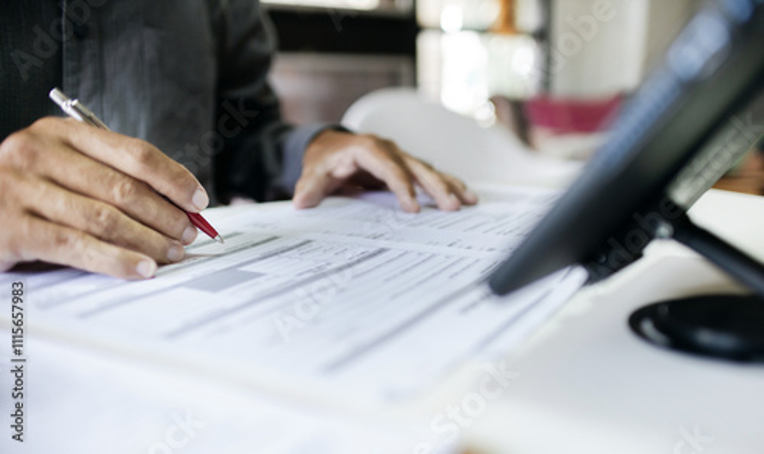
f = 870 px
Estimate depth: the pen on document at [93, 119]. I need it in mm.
504 millimeters
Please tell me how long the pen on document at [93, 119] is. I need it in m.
0.130 meters
